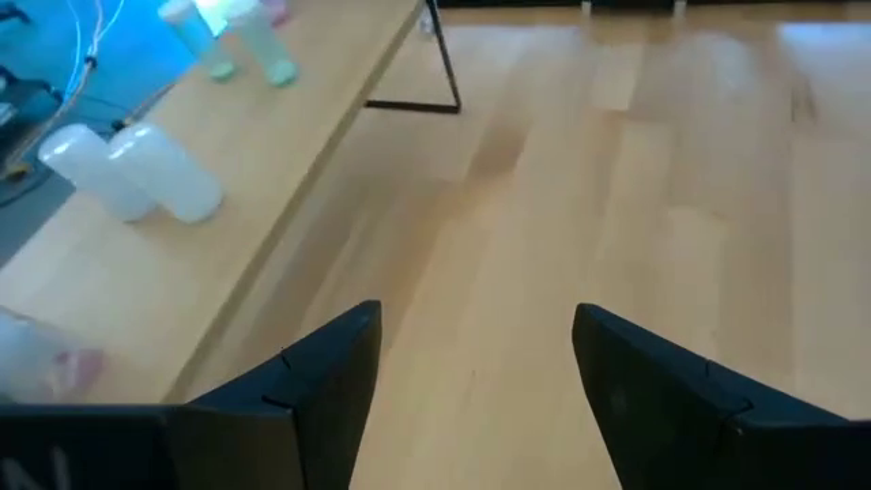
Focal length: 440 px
1. Hit the small bottle at (74, 150) sideways toward the farthest side edge of the frame. Which way is that, left or right?
Right.
2. If you stood in front of the camera, facing it, which way, right or left, would you turn your head to look straight at the small bottle at (74, 150)?
Right.
